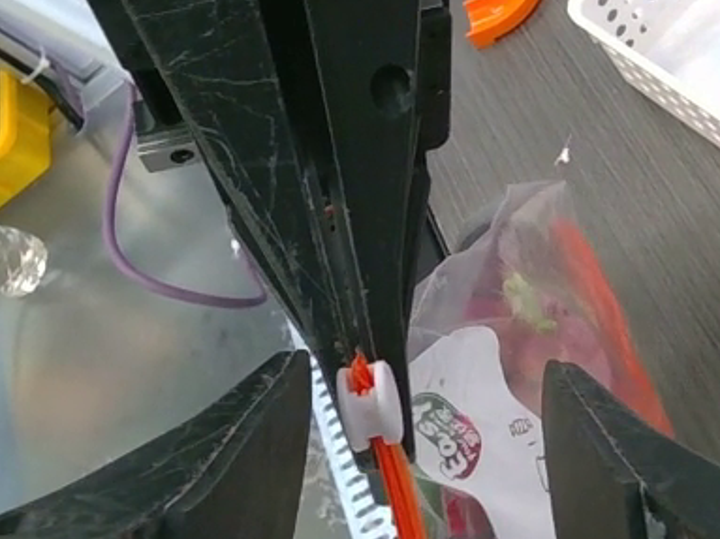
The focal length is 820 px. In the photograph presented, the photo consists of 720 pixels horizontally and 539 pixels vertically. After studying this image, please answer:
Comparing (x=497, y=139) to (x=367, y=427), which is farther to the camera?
(x=497, y=139)

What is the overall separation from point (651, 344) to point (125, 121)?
56.2cm

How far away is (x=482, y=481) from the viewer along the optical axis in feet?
0.651

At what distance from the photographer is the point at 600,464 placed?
91 mm

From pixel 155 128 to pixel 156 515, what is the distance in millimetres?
145

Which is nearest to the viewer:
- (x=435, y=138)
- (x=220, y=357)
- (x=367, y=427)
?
(x=367, y=427)

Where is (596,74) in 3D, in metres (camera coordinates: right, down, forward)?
(0.161, -0.133, 0.539)

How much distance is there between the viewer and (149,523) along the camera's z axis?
7.4 cm

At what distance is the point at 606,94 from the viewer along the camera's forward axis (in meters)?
0.531

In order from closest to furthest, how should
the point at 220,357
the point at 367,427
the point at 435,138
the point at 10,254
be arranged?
1. the point at 367,427
2. the point at 435,138
3. the point at 220,357
4. the point at 10,254

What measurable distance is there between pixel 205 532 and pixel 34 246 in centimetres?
78.4

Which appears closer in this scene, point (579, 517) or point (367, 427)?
point (579, 517)

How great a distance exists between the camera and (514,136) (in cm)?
56.1

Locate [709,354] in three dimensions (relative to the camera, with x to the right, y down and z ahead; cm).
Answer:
(19.7, 4.8, 44.0)

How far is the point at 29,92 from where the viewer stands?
0.848 metres

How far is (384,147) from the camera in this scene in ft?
0.502

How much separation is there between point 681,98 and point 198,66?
37.4 cm

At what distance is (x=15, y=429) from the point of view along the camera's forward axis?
0.754 meters

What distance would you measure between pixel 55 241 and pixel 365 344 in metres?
0.714

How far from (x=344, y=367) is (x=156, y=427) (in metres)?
0.526

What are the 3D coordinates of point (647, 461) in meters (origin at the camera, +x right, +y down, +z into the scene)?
(0.033, 0.022, 0.091)

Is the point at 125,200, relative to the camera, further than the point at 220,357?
Yes

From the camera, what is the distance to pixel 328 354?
16.6cm
